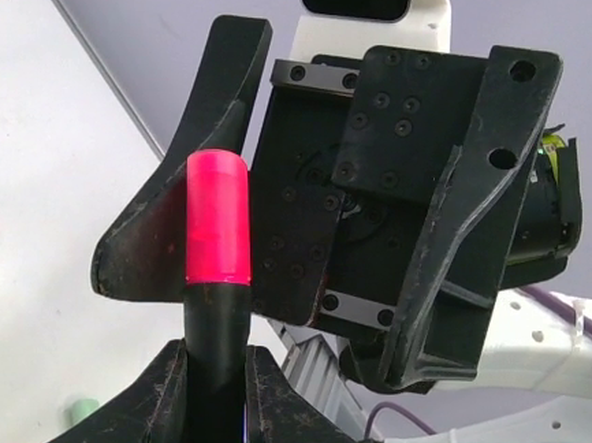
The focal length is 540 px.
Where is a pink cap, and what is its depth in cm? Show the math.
Position in the image: (216, 248)
Opposite edges: (218, 151), (218, 282)
Apparent size = 282 - 151 = 131 px
Actual size ≈ 3.4 cm
Distance = focal length * actual size / apparent size = 540 * 3.4 / 131 = 14.0 cm
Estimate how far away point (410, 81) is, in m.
0.176
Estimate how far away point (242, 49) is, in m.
0.184
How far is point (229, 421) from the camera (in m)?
0.128
